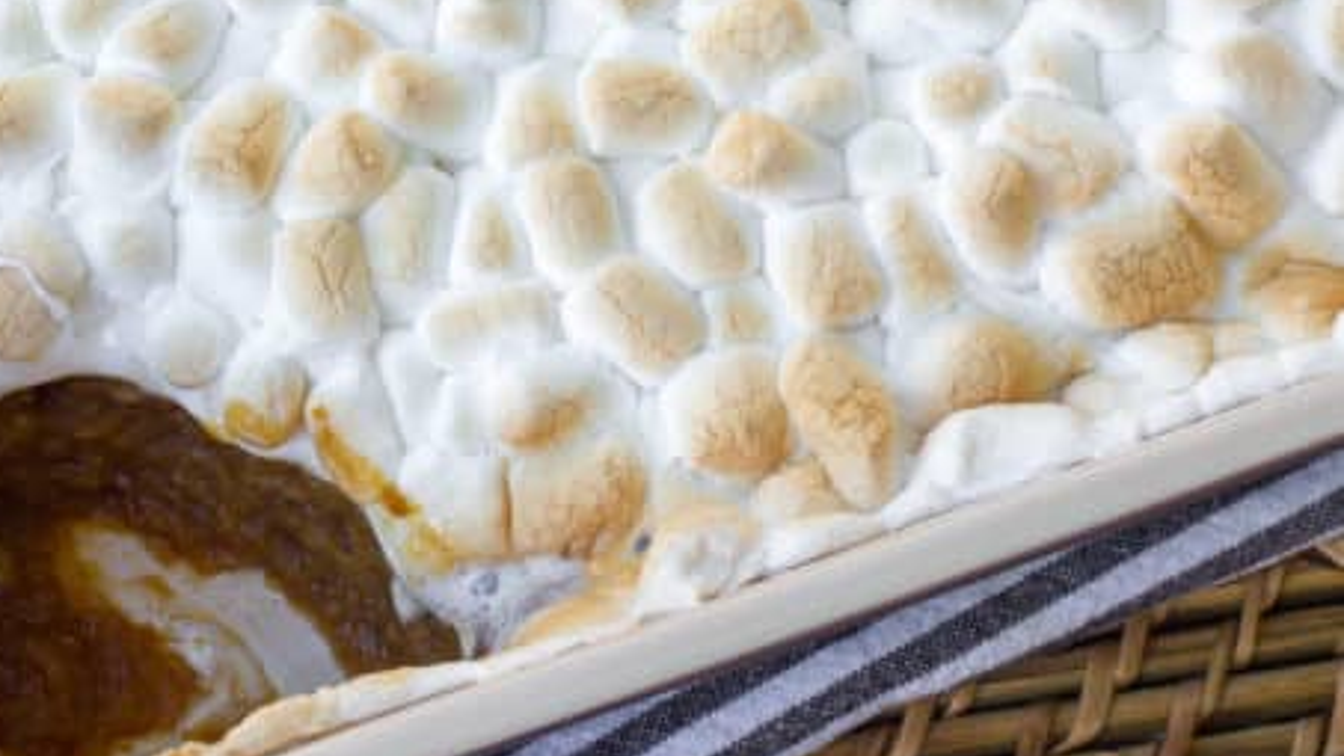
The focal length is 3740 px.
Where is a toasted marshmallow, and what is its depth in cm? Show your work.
Position in the image: (1131, 268)
Edge pixels: (1042, 277), (1217, 259)
Apparent size = sqrt((1217 - 1042)^2 + (277 - 259)^2) = 176 px
Physical size ≈ 1.8 cm
Depth = focal length * physical size / apparent size = 3740 * 1.8 / 176 = 38.2 cm
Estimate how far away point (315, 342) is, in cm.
38.8
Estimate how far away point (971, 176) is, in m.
0.382
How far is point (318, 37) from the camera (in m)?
0.393
